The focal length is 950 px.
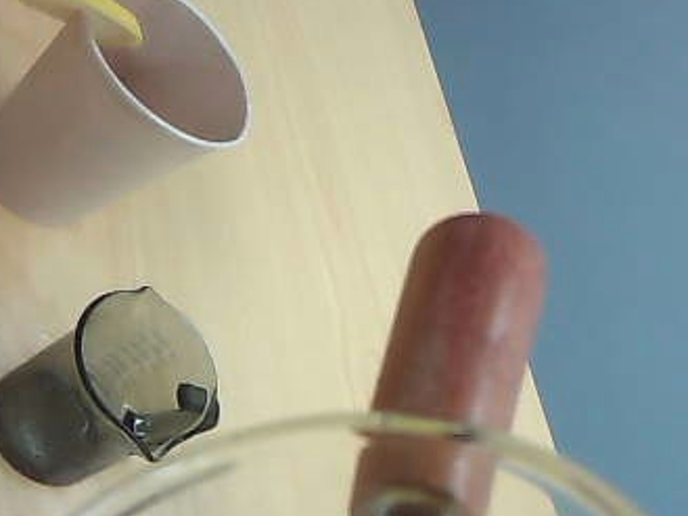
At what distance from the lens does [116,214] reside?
0.465 m

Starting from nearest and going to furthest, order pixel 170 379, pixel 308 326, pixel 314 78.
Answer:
1. pixel 170 379
2. pixel 308 326
3. pixel 314 78

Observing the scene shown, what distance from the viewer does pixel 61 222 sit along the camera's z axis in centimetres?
43.2

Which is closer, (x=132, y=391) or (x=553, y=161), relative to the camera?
(x=132, y=391)

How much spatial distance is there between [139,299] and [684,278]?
42.9cm

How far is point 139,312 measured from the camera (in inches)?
14.51

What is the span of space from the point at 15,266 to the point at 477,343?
13.31 inches

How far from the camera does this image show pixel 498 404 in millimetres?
104

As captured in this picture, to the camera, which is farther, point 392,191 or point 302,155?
point 392,191

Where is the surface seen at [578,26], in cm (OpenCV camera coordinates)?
(18.2, -18.1, 74.2)

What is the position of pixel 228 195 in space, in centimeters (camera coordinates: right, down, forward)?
(-6.1, -3.3, 53.3)

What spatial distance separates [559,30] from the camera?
2.469 feet

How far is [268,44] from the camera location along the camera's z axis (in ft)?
2.073

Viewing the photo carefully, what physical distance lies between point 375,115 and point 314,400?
0.264 metres

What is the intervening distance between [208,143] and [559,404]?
0.417 m

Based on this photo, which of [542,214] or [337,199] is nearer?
[337,199]

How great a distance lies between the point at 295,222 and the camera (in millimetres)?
567

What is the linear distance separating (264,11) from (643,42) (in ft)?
0.913

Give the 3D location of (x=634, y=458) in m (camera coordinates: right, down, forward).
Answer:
(0.209, 0.145, 0.660)

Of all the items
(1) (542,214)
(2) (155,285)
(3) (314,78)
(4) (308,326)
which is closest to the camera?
(2) (155,285)

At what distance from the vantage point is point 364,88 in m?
0.706

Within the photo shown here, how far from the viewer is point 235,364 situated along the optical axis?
1.561 feet

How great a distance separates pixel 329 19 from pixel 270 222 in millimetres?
221
